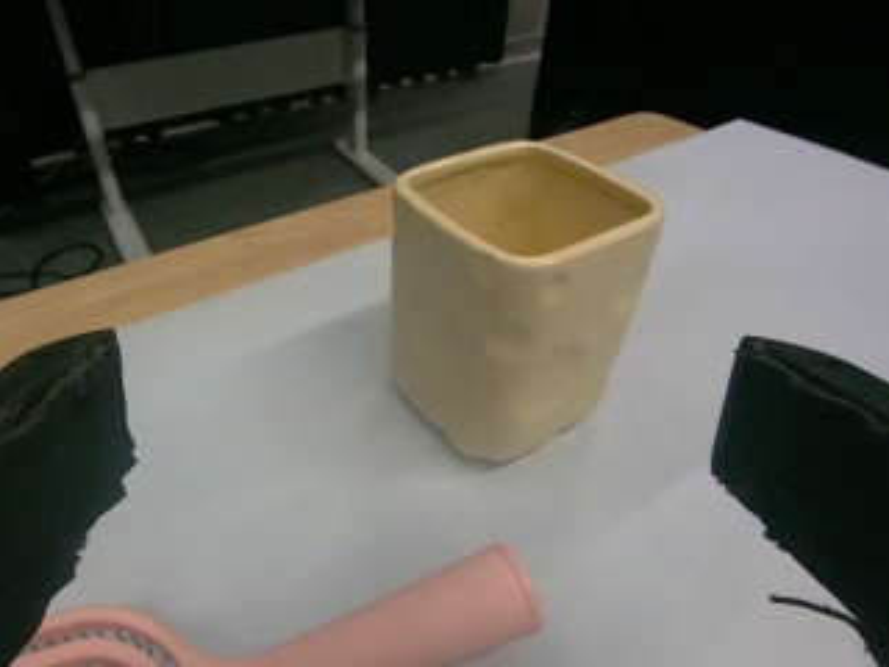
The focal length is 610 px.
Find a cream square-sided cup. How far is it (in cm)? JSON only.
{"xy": [523, 295], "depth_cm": 20.3}
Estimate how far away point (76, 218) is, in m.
1.688
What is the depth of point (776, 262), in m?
0.390
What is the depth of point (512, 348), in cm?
21.7
